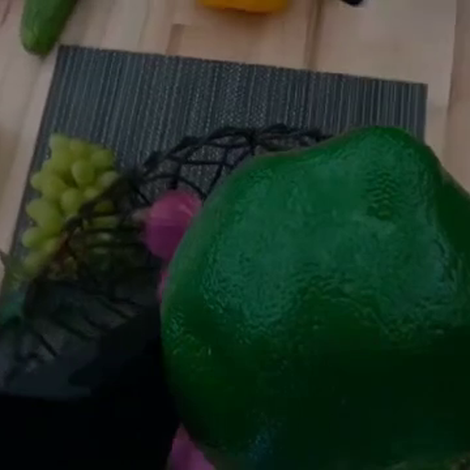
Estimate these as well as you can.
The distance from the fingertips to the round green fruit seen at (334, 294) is 5 centimeters.
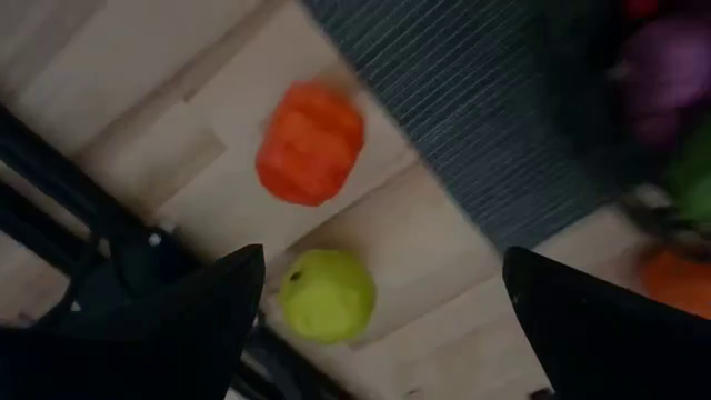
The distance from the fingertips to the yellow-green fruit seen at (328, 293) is 16 centimeters.
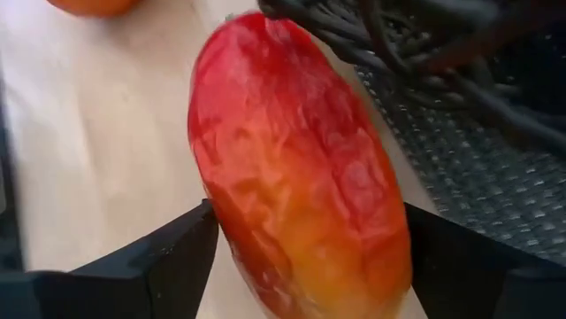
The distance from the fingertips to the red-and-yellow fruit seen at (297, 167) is 4 centimeters.
